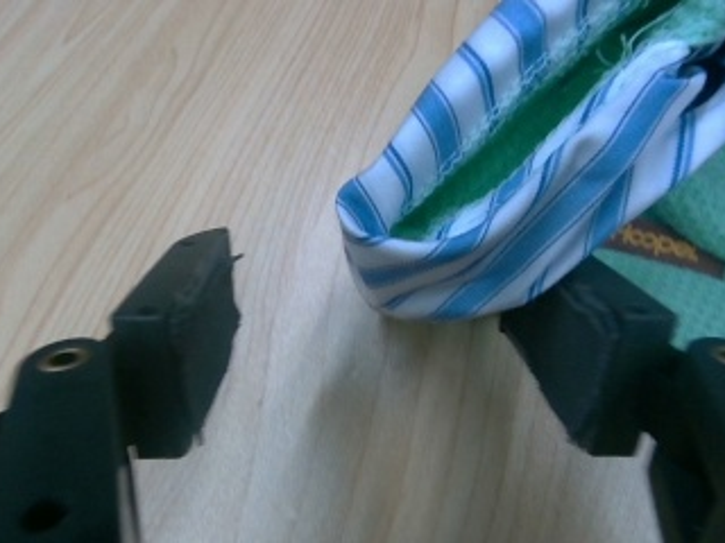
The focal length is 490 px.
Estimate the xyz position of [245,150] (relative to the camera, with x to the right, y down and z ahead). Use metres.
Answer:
(-0.040, -0.041, 0.165)

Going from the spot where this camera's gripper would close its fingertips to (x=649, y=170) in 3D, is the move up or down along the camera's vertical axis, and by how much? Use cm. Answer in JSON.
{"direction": "up", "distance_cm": 2.0}

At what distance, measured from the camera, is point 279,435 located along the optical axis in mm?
123

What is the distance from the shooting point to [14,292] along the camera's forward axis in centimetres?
15.5

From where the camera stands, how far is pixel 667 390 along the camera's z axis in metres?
0.07

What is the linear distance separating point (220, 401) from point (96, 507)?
84 mm

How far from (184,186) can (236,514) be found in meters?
0.10

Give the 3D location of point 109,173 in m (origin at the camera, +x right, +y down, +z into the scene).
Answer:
(-0.091, -0.036, 0.171)

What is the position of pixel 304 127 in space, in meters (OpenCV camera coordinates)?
(-0.020, -0.049, 0.165)

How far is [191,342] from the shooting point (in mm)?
76

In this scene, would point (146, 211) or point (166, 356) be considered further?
point (146, 211)

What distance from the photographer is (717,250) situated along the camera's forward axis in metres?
0.12

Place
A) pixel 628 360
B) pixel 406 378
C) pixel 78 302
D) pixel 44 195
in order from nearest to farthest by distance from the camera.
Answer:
pixel 628 360
pixel 406 378
pixel 78 302
pixel 44 195

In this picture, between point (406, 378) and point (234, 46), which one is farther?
point (234, 46)

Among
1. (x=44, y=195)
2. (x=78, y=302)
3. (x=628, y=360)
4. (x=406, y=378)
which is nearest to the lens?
(x=628, y=360)

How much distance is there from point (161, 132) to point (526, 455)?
0.517ft

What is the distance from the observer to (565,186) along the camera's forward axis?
65mm

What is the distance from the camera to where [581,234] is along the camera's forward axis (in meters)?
0.07

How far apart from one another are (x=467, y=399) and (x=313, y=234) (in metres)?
0.06

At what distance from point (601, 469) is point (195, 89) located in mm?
177

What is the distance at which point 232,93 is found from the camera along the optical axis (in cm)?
17.8

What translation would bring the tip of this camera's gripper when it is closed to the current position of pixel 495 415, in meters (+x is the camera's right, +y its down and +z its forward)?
(0.027, 0.027, 0.004)

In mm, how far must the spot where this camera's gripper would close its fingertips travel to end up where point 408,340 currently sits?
20

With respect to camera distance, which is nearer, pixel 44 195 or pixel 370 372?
pixel 370 372

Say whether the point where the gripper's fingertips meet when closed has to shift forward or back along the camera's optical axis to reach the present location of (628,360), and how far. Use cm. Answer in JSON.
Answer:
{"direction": "back", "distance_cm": 4.3}

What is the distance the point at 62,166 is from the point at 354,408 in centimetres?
14.4

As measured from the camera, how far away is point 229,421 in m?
0.13
